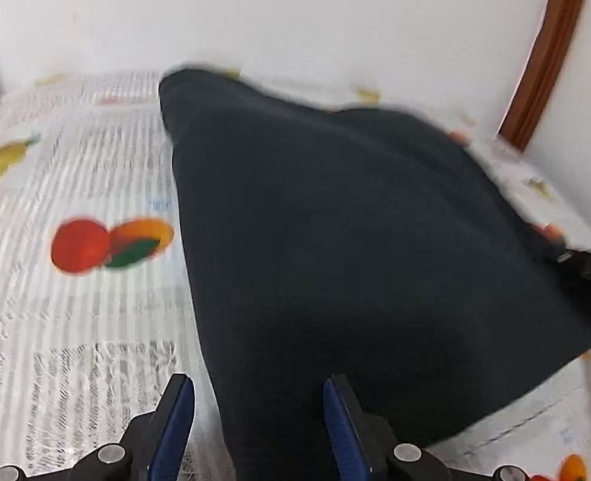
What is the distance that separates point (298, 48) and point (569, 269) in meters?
0.490

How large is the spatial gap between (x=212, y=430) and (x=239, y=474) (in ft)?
0.120

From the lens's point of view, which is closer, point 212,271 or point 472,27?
point 212,271

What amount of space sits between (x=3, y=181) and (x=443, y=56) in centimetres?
71.0

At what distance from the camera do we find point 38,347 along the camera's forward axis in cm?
15.1

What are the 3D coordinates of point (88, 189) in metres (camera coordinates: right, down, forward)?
(-0.158, -0.044, 0.251)

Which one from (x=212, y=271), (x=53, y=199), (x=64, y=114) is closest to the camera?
(x=212, y=271)

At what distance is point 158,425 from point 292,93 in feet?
1.622

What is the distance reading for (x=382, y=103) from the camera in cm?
57.5

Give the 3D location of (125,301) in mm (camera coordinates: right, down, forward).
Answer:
(-95, 33, 188)

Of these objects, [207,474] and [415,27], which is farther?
[415,27]

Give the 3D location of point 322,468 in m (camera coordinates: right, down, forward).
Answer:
(0.012, 0.083, 0.116)

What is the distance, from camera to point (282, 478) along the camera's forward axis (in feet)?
0.368

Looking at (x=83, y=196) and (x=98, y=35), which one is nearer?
(x=83, y=196)

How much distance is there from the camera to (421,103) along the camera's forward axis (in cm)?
66.2

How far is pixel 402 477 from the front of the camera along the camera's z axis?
0.064m

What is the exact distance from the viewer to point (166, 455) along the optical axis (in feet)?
0.231

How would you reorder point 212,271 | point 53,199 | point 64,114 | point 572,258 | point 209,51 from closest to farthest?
point 212,271 < point 572,258 < point 53,199 < point 64,114 < point 209,51

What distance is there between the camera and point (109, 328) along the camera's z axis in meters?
0.171

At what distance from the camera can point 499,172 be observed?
0.503 meters

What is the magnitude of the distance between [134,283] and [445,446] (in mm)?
201

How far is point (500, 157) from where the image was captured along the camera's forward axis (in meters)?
0.566

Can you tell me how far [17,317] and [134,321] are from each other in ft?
0.236
